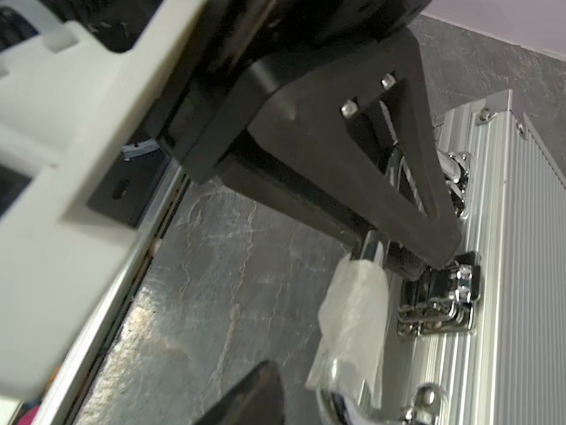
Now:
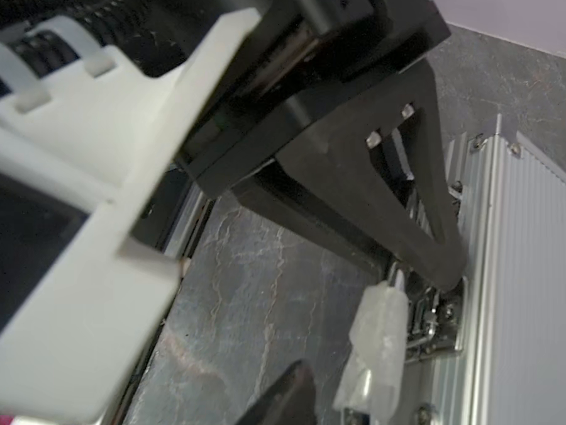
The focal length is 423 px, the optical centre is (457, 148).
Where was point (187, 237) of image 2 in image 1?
[159, 218]
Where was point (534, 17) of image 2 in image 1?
[519, 15]
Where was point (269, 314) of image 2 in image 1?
[236, 295]
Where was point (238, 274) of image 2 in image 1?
[208, 256]
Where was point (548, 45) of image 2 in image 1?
[532, 42]
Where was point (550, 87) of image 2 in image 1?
[530, 84]
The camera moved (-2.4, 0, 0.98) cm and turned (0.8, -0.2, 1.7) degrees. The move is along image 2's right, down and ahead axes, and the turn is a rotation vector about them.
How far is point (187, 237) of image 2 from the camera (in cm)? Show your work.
Same point in image 1: (159, 218)
Lens distortion: small, but non-square pixels can throw off triangulation
Estimated depth ≈ 29.3 cm
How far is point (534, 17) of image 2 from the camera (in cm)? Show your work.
Same point in image 1: (519, 15)
Lens distortion: small, but non-square pixels can throw off triangulation
Estimated depth ≈ 59.5 cm
